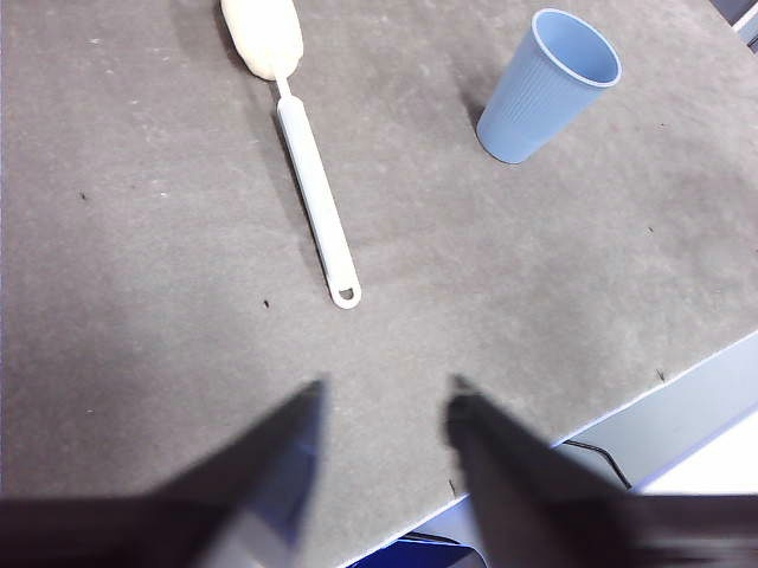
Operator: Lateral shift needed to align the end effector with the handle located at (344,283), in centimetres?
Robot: 2.9 cm to the left, more or less.
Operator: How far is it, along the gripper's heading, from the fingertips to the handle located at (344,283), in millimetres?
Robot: It's 215 mm.
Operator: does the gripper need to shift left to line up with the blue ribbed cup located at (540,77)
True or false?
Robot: false
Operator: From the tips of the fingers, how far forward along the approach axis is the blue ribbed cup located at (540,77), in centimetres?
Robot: Around 32.4 cm to go.
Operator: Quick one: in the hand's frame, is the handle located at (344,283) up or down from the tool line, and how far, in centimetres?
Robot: The gripper should go 5.1 cm down.
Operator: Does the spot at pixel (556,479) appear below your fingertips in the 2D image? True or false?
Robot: True.
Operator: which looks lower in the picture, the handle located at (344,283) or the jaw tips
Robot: The jaw tips are lower in the picture.
